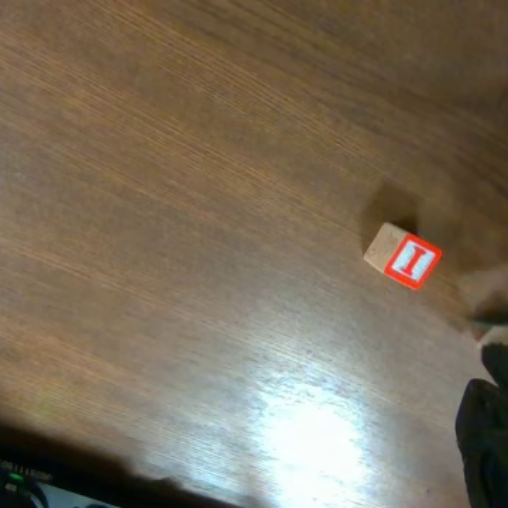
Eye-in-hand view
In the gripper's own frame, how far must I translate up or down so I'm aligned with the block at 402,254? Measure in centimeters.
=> Down 5.7 cm
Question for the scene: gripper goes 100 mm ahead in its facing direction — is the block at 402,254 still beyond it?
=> Yes
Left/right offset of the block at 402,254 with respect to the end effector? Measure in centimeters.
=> Right 12.8 cm
